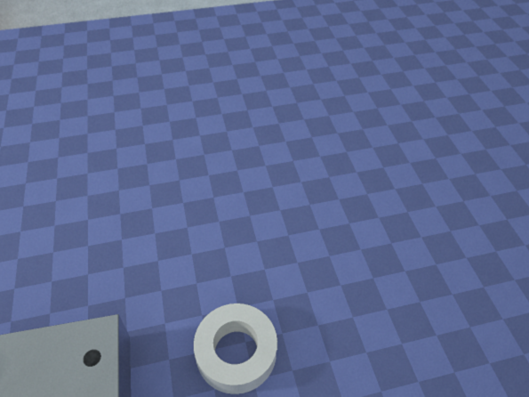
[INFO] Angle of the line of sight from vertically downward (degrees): 39 deg
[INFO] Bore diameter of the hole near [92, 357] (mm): 12 mm
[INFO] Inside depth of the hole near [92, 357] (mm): 17 mm
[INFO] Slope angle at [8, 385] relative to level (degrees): 0 deg
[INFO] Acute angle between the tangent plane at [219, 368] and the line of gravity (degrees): 90 deg
